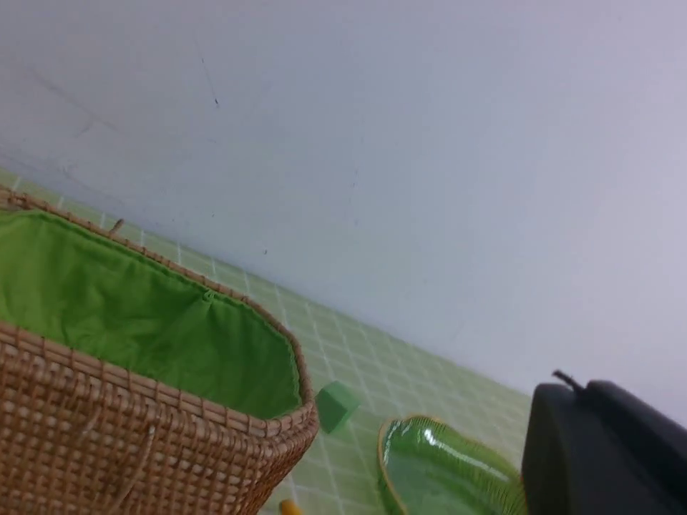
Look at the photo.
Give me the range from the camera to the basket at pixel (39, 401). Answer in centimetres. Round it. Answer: about 31 cm
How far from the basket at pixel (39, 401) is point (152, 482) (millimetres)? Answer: about 76 mm
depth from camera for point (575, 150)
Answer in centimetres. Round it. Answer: about 87 cm
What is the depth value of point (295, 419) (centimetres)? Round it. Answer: about 39 cm
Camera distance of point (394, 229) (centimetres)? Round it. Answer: about 88 cm
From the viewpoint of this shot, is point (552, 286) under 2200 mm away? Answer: yes
